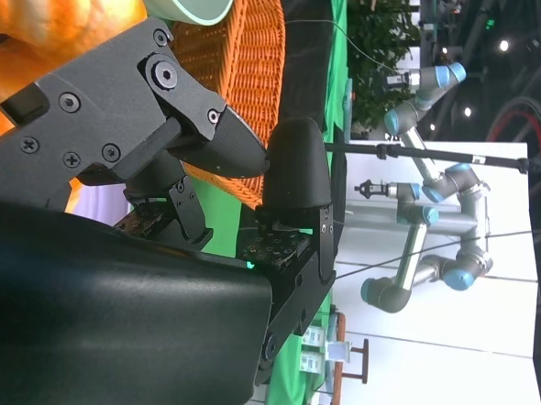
Query: i need the depth for pixel (276, 370)
Answer in a sentence.
Result: Its depth is about 0.78 meters.
Query: I wonder if pixel (377, 327) is further away from the camera than pixel (362, 192). Reply YES or NO.
Result: YES
Query: distance pixel (377, 327) and pixel (362, 192)
Answer in a sentence.
Result: It's about 0.72 meters.
Query: What is the distance between pixel (495, 210) and pixel (439, 42), measured point to point? Tell me briefly.
Result: Approximately 4.14 meters.
Query: Camera distance of pixel (439, 42)? Tell me briefly.
Result: Roughly 4.93 meters.
Query: Which is the more distant of pixel (135, 396) and pixel (495, 210)? Answer in a sentence.
Result: My answer is pixel (495, 210).
Query: What's the distance from my viewpoint to pixel (391, 279)? Tell me briefly.
Result: Roughly 1.42 meters from the viewpoint.
